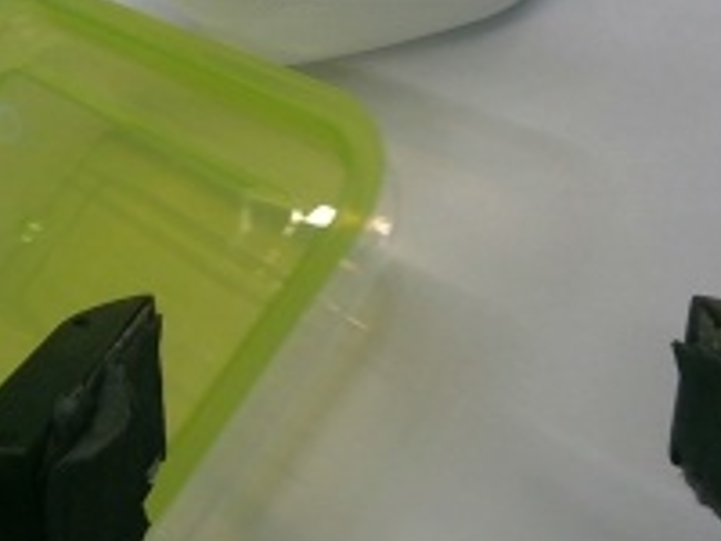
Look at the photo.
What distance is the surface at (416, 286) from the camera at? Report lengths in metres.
approximately 0.184m
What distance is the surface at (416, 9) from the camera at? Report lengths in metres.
approximately 0.196m
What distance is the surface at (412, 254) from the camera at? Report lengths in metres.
approximately 0.188m
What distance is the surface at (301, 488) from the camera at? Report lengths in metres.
approximately 0.174m
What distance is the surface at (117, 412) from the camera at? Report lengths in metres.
approximately 0.082m
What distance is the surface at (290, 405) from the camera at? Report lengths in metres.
approximately 0.184m
